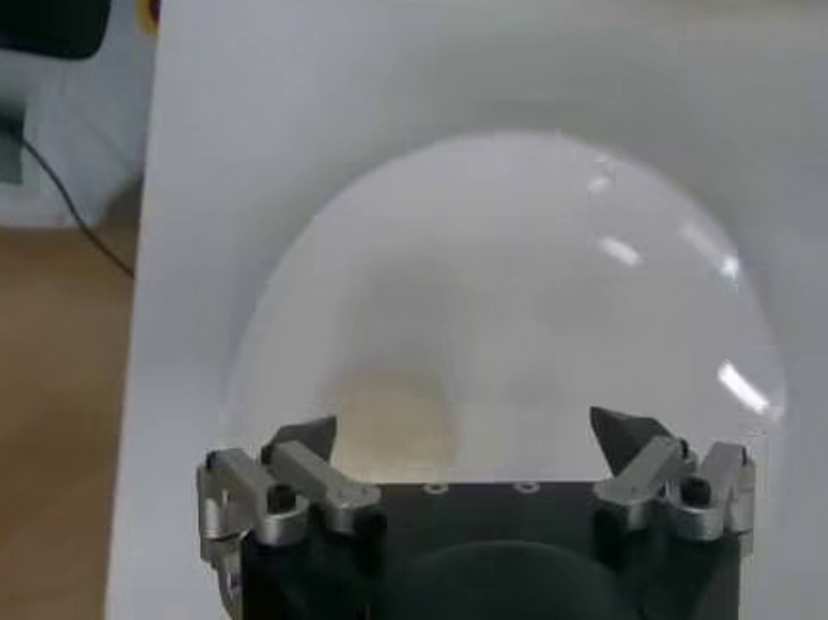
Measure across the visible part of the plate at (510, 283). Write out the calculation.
Physical span ≈ 29.1 cm
Opposite edges: (257, 309), (759, 303)
Span in the image = sqrt((759 - 257)^2 + (309 - 303)^2) = 502 px
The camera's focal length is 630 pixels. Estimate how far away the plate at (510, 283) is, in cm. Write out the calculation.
Distance from the camera = focal length * physical span / span in the image = 630 * 29.1 / 502 = 36.5 cm
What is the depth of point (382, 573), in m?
0.13
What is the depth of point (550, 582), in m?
0.12
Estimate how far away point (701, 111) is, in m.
0.39
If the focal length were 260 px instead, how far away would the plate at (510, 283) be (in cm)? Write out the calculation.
Distance from the camera = focal length * physical span / span in the image = 260 * 29.1 / 502 = 15.1 cm
